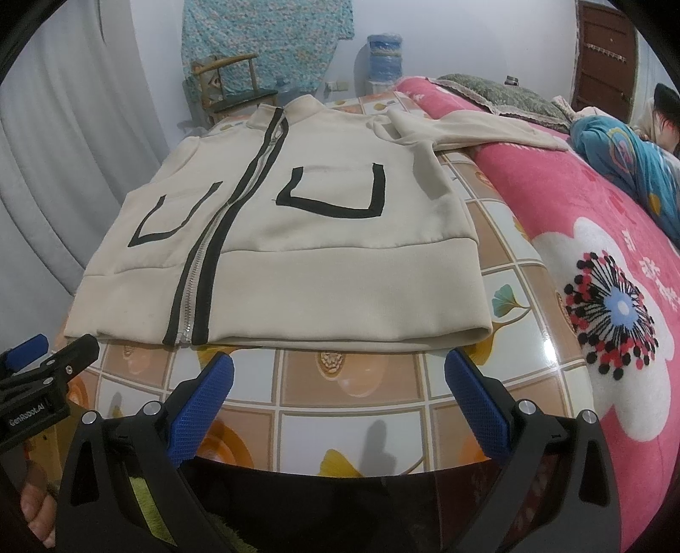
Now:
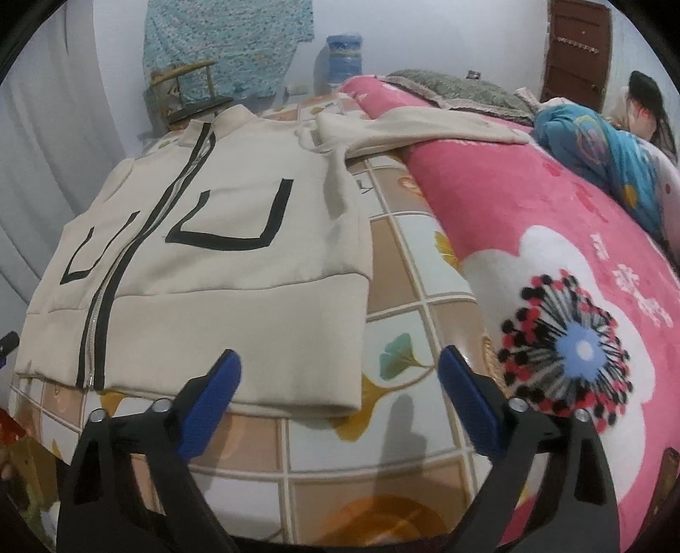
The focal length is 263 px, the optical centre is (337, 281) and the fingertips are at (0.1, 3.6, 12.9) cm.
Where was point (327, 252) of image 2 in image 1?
[442, 221]
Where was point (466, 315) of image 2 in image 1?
[544, 276]
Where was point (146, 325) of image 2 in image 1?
[266, 277]
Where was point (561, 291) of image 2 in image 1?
[604, 265]
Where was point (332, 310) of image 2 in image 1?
[458, 262]
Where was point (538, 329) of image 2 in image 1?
[591, 290]
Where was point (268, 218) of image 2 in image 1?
[372, 194]
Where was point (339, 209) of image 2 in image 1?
[441, 191]
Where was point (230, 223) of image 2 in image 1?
[337, 195]
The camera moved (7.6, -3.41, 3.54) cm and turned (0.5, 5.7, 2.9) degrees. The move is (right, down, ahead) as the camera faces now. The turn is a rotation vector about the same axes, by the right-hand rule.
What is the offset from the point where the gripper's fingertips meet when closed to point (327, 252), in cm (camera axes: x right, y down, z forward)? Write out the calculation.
Match in image 1: (442, 221)
Lens distortion: too large to triangulate
Estimated depth: about 19.3 cm
Right of the camera = (x - centre x) * depth / focal length = (327 - 337) * 19.3 / 263 = -0.7 cm
Down from the camera = (y - centre y) * depth / focal length = (252 - 281) * 19.3 / 263 = -2.1 cm
From the fingertips = (right, down, depth) - fingertips = (-0.7, -2.1, 19.3) - (0.1, 3.6, 12.9) = (-0.8, -5.7, 6.4) cm
Between the fingers? no
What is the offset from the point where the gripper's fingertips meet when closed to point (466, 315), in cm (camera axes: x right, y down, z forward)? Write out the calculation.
Match in image 1: (544, 276)
Lens distortion: too large to triangulate
Estimated depth: about 15.9 cm
Right of the camera: about 8.6 cm
Down from the camera: about 2.3 cm
From the fingertips = (right, down, depth) - fingertips = (8.6, 2.3, 15.9) - (0.1, 3.6, 12.9) = (8.5, -1.3, 3.0) cm
Between the fingers? no
